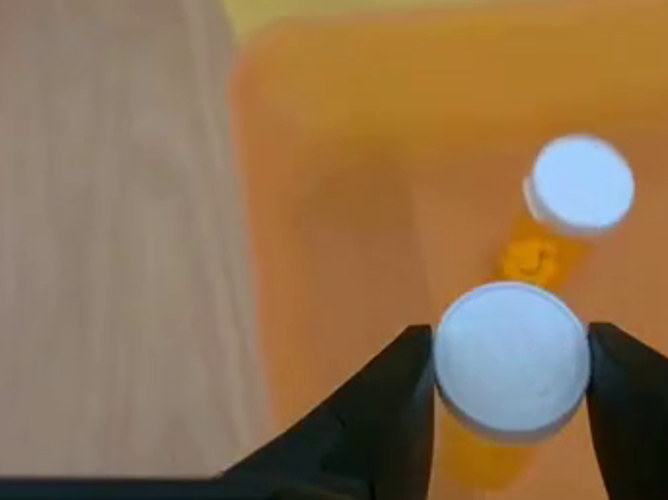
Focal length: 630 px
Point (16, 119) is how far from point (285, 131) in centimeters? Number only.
9.7
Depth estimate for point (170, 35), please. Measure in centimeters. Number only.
25.3
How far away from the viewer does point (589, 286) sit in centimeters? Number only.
20.5
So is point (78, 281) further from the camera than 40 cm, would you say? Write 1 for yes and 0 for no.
0
